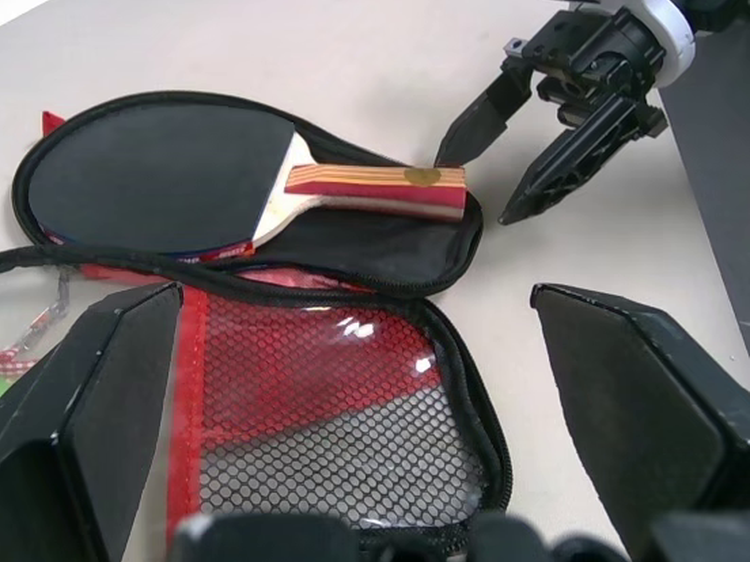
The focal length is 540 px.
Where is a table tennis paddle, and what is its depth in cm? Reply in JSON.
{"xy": [220, 204], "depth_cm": 30.4}
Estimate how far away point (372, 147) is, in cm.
35.9
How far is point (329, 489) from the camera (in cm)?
18.2
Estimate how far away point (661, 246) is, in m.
0.277
